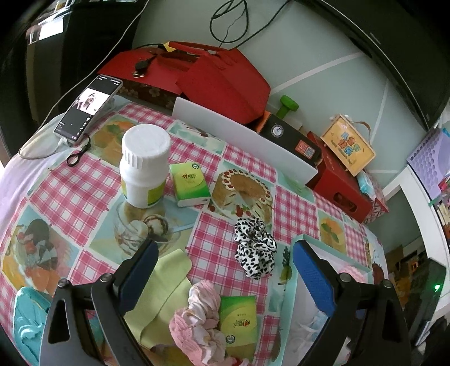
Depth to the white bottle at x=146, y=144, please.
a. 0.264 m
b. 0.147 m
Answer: b. 0.147 m
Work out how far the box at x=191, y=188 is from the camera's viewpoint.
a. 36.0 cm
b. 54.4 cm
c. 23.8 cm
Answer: c. 23.8 cm
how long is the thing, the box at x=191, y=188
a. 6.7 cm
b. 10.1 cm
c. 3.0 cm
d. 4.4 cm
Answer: a. 6.7 cm
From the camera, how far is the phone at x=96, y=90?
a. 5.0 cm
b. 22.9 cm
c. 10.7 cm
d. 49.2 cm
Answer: b. 22.9 cm
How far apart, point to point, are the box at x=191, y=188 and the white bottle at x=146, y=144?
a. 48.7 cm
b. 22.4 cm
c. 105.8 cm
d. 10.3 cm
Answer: d. 10.3 cm
